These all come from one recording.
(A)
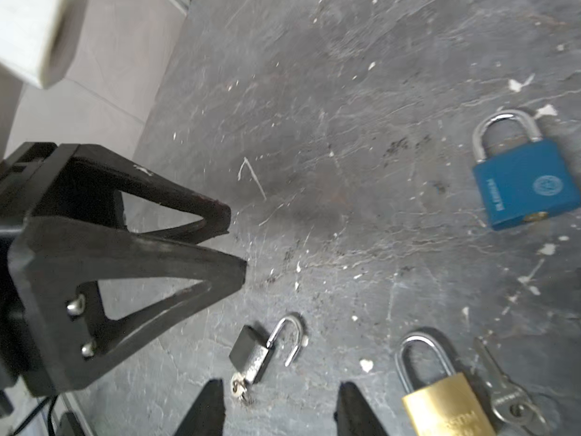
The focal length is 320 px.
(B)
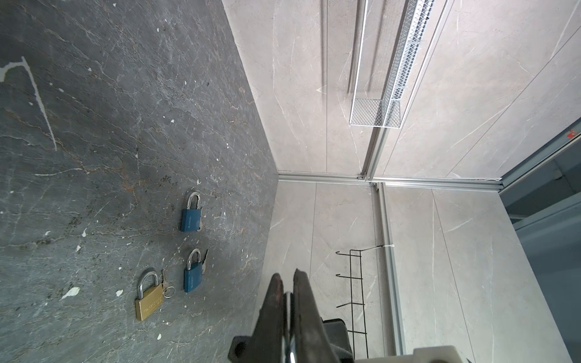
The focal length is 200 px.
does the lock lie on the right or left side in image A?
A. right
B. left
A
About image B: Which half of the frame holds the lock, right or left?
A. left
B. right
A
